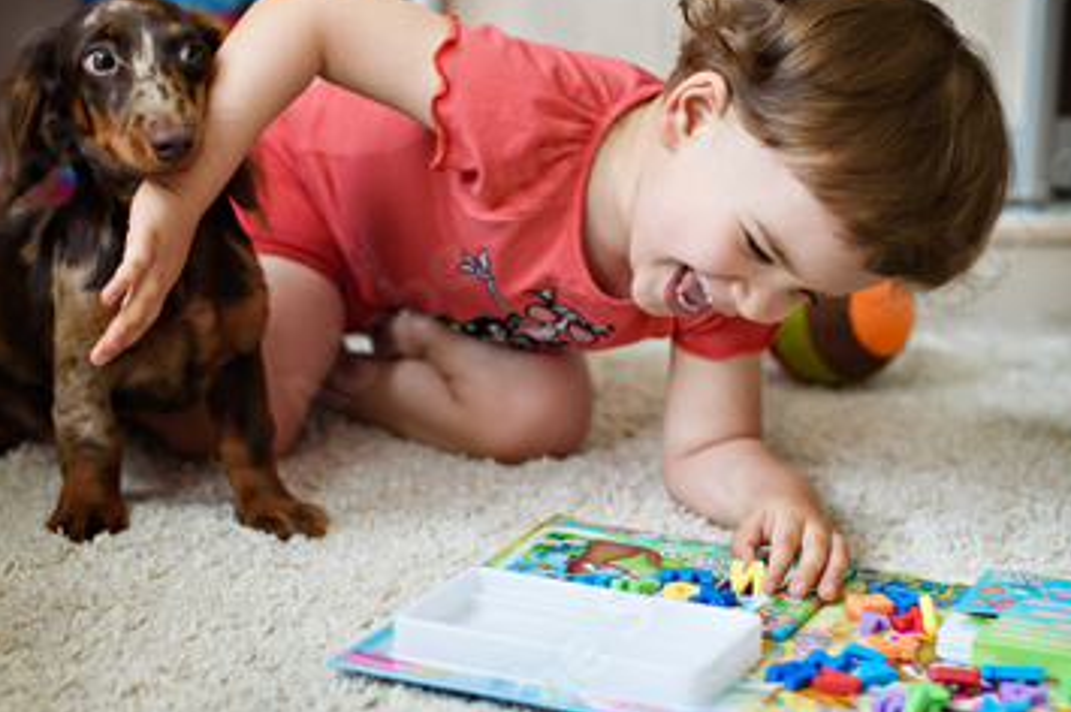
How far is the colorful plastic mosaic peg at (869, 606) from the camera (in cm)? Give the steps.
Endpoints: (845, 608), (893, 602)
True span ~ 2.6 cm
Span in pixels = sqrt((893 - 845)**2 + (608 - 602)**2) = 48 px
Focal length ~ 1480 px
Distance from the camera = focal length * true span / span in pixels = 1480 * 2.6 / 48 = 80.2 cm
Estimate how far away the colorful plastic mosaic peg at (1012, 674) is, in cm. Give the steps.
Endpoints: (979, 673), (1045, 673)
True span ~ 3.1 cm
Span in pixels = 1045 - 979 = 66 px
Distance from the camera = focal length * true span / span in pixels = 1480 * 3.1 / 66 = 69.5 cm
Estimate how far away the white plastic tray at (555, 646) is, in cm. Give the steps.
Endpoints: (403, 609), (753, 667)
True span ~ 17.5 cm
Span in pixels = sqrt((753 - 403)**2 + (667 - 609)**2) = 355 px
Distance from the camera = focal length * true span / span in pixels = 1480 * 17.5 / 355 = 73.0 cm
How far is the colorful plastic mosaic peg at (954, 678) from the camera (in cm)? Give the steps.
Endpoints: (925, 675), (982, 679)
True span ~ 2.7 cm
Span in pixels = sqrt((982 - 925)**2 + (679 - 675)**2) = 57 px
Distance from the camera = focal length * true span / span in pixels = 1480 * 2.7 / 57 = 70.1 cm
